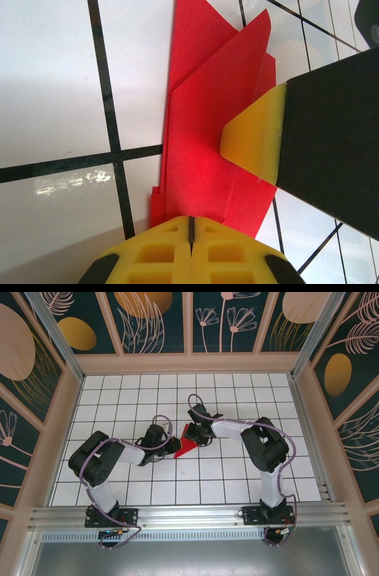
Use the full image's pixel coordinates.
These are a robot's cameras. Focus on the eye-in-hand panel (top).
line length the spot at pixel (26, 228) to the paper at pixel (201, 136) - 3 inches
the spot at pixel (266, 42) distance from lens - 6 inches
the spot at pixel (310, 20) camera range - 9 inches
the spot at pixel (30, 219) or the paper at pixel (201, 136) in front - the spot at pixel (30, 219)
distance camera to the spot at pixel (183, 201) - 4 inches
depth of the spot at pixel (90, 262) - 3 inches
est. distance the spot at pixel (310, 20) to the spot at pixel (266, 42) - 5 inches
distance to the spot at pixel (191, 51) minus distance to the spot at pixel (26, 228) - 2 inches
